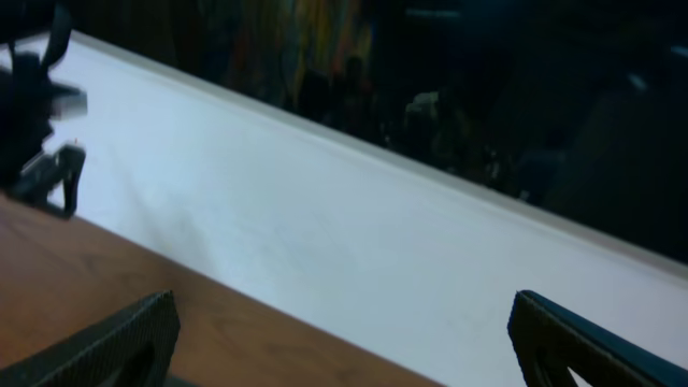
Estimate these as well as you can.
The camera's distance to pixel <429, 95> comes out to 24.1 inches.
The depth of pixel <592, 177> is 23.1 inches.
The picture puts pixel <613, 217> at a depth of 23.5 inches.
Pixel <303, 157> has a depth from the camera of 25.1 inches.
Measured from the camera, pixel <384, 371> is 25.7 inches away.
